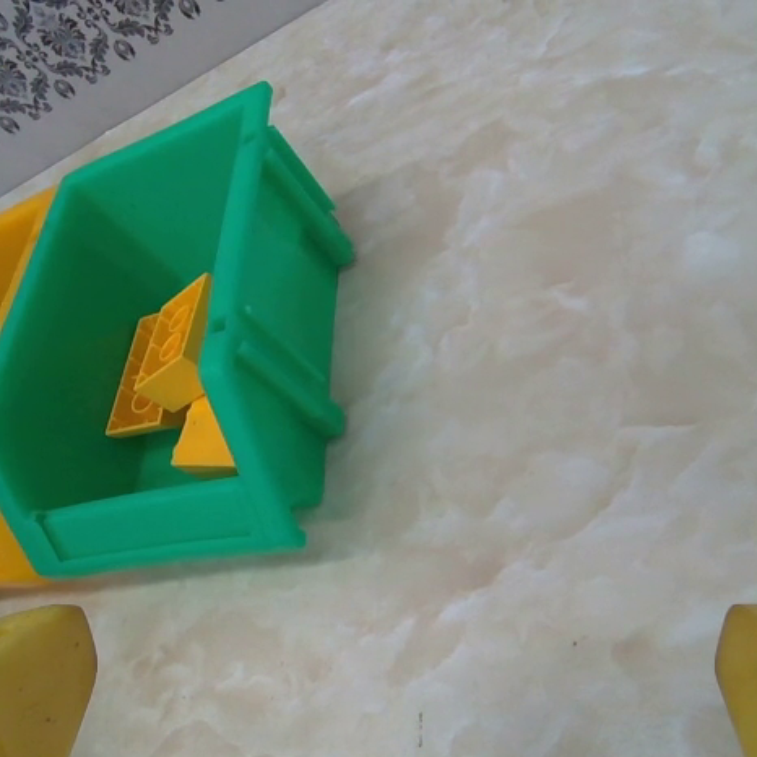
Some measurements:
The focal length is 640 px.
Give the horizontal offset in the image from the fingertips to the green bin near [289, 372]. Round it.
4 cm to the left.

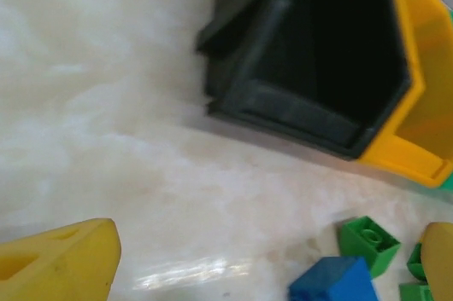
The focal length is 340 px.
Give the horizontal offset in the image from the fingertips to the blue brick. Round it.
4 cm to the right.

